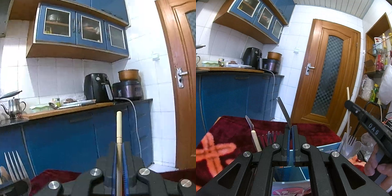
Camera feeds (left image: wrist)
Between the spot at pixel (129, 132) and the cream chopstick seen at (119, 125), the lens is nearest to the cream chopstick seen at (119, 125).
From the camera, the spot at pixel (156, 37) is more distant than the spot at pixel (103, 142) by 31.8 centimetres.
The spot at pixel (87, 52) and the spot at pixel (13, 105) differ in depth, and the closer of them is the spot at pixel (13, 105).
Of the spot at pixel (60, 103) and the spot at pixel (81, 186), the lower depth value goes to the spot at pixel (81, 186).
